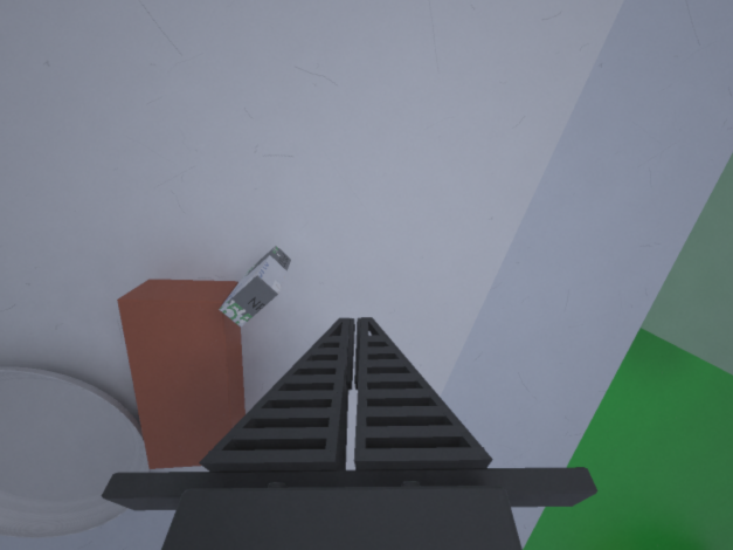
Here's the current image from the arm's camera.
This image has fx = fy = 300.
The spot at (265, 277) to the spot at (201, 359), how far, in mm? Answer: 83
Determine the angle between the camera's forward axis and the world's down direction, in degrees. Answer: 21
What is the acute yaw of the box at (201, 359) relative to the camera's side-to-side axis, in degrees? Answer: 85
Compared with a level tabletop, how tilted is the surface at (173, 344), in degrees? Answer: 0
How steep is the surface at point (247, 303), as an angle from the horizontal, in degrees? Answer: 0
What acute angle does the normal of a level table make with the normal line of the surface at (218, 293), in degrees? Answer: 90
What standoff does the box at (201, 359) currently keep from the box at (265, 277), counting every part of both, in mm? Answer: 11
